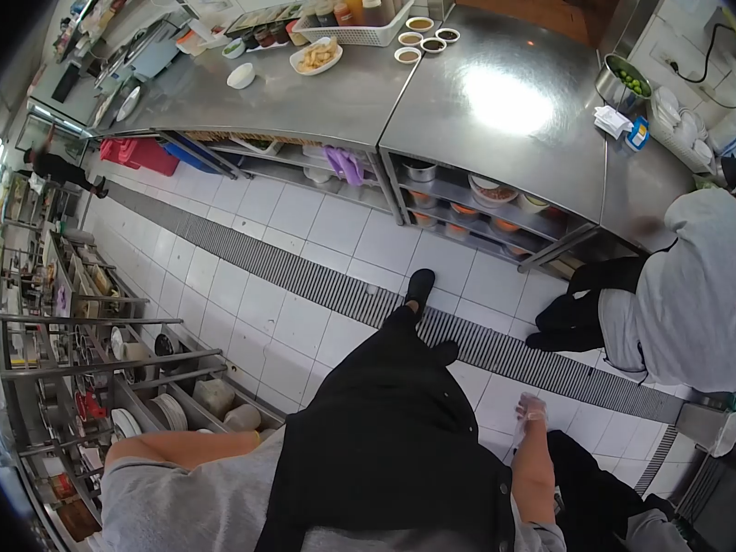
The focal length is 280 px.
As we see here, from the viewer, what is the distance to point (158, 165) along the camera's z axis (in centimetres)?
193.4

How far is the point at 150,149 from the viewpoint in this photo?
1.878 m

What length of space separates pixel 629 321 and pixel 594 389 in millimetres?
1109

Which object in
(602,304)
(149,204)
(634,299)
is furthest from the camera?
(149,204)

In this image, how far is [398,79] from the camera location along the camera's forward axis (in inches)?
25.09

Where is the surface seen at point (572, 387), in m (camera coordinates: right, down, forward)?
(1.126, 0.623, 1.182)

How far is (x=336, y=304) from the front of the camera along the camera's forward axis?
5.096 ft

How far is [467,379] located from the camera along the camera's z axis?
1.316 m

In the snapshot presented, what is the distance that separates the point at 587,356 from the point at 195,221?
108.61 inches

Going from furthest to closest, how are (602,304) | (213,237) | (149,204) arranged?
(149,204), (213,237), (602,304)

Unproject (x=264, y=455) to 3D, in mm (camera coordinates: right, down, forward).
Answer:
(-96, 158, 203)

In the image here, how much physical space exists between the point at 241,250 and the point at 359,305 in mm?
879

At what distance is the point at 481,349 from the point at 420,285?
1.476ft

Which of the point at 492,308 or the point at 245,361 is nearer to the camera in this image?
the point at 492,308

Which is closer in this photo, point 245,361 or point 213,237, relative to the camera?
point 245,361

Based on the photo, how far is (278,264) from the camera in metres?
1.648

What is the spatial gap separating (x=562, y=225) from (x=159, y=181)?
9.629ft

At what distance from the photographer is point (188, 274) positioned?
184.6cm

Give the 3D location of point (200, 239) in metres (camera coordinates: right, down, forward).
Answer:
(-1.255, -0.276, 1.838)

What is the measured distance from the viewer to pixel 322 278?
1.595 m

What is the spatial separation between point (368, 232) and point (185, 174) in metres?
1.696

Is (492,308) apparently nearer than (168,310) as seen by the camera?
Yes

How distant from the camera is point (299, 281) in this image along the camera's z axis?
1.594 m
